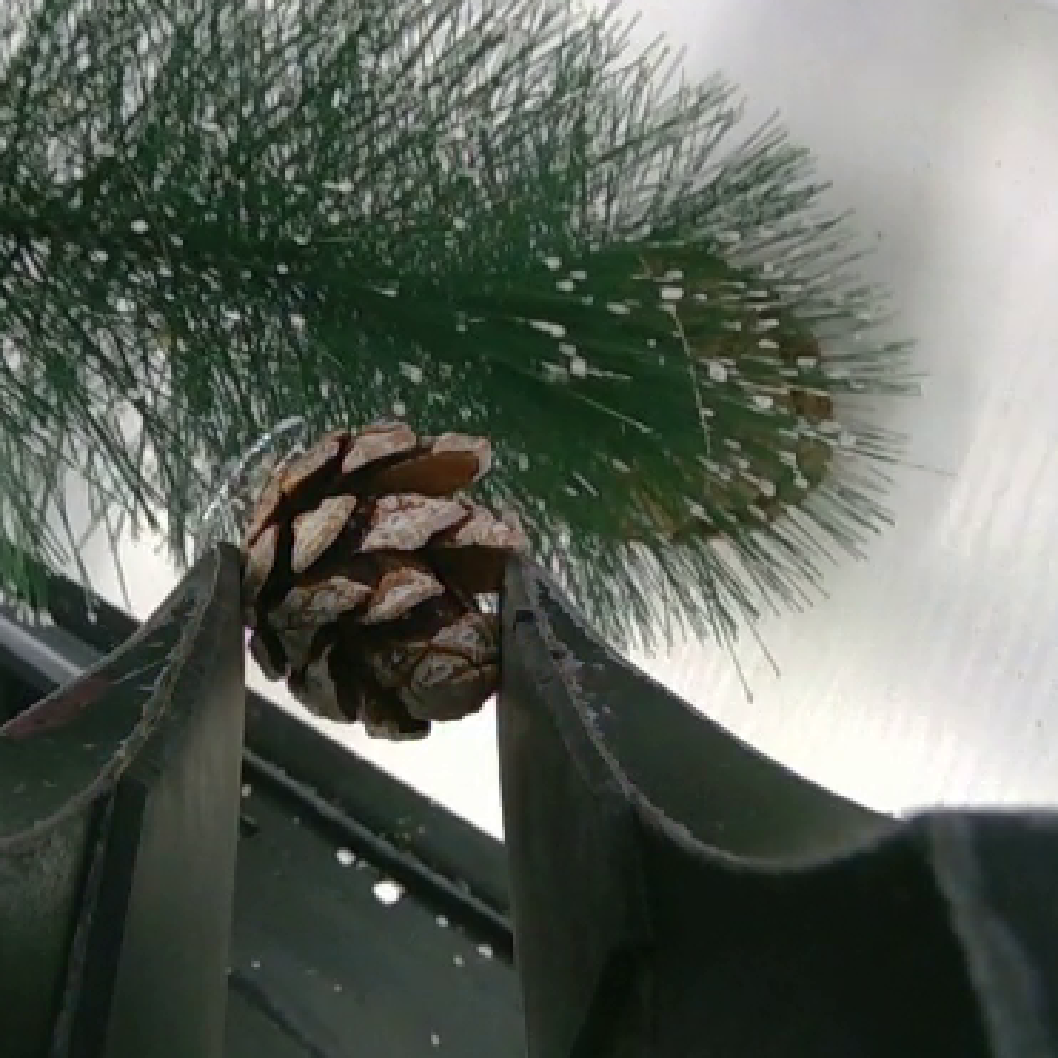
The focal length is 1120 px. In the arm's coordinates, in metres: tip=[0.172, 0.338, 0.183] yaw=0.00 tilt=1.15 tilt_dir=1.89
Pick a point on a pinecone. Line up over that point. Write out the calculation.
Pinecone: pixel (375, 560)
Going straight down, the gripper lands at: (382, 580)
Error right in the picture ≈ 0.006 m
Error up in the picture ≈ 0.002 m
Picture right, in the arm's axes = (cos(yaw), sin(yaw)) = (cos(0.00), sin(0.00)) = (1.000, 0.000)
Picture up, in the arm's axes = (-sin(yaw), cos(yaw)) = (0.000, 1.000)
Move = error right × picture right + error up × picture up = 0.006 × (1.000, 0.000) + 0.002 × (0.000, 1.000) = (0.006, 0.002) m
Goal = tip + move = (0.172, 0.338) + (0.006, 0.002) = (0.178, 0.340) m
Length of the move = √(0.006² + 0.002²) = 0.006 m
Lined up before moving (within 0.02 m)? 0.006 < 0.02, so yes
